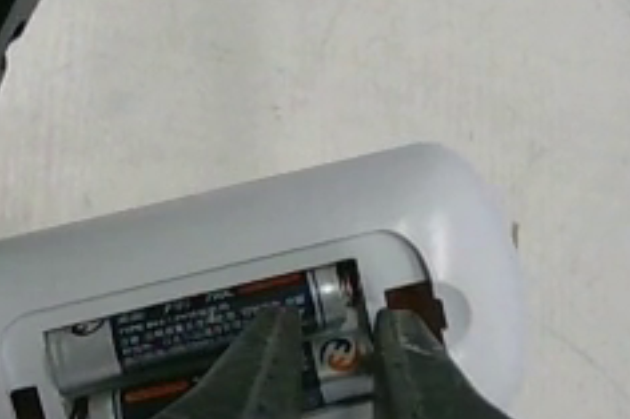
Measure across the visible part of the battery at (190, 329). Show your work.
Actual size ≈ 4.5 cm
Edge pixels: (48, 365), (359, 288)
Size in pixels = sqrt((359 - 48)^2 + (365 - 288)^2) = 320 px
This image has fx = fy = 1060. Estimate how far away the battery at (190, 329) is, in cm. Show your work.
Depth = focal length * actual size / size in pixels = 1060 * 4.5 / 320 = 14.9 cm
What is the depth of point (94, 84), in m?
0.34
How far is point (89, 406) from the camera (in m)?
0.15
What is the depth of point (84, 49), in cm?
34.1
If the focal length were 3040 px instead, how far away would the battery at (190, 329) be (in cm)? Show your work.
Depth = focal length * actual size / size in pixels = 3040 * 4.5 / 320 = 42.8 cm
